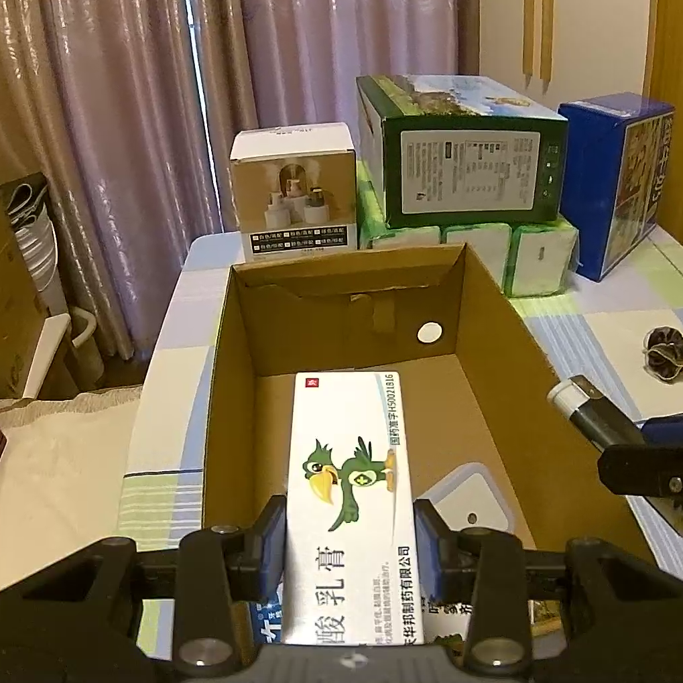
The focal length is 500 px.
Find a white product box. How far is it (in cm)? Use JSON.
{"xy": [349, 555], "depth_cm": 13.9}
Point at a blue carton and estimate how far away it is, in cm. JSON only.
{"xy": [617, 135], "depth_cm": 48.4}
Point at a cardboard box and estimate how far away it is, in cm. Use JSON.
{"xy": [293, 177], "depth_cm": 50.9}
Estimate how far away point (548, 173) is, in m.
0.50
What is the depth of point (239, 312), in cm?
44.3
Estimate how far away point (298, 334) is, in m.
0.48
